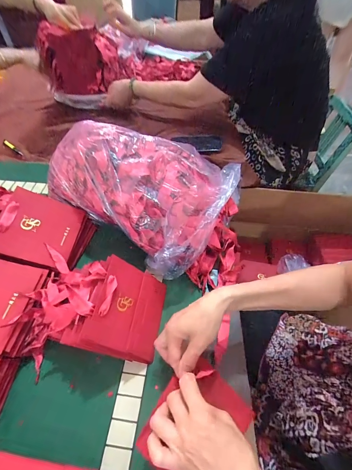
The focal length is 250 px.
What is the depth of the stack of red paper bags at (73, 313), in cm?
43.1
